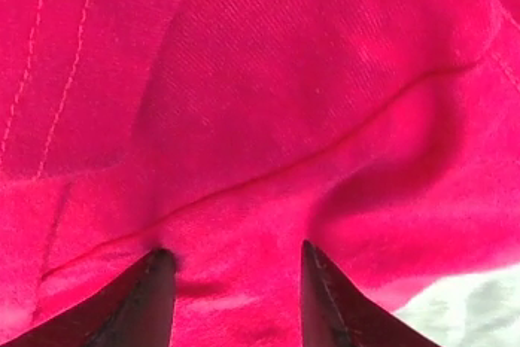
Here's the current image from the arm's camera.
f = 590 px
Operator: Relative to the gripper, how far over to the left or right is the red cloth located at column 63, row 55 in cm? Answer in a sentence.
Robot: To be in line with the red cloth located at column 63, row 55, the fingertips should slide 2.9 centimeters to the left.
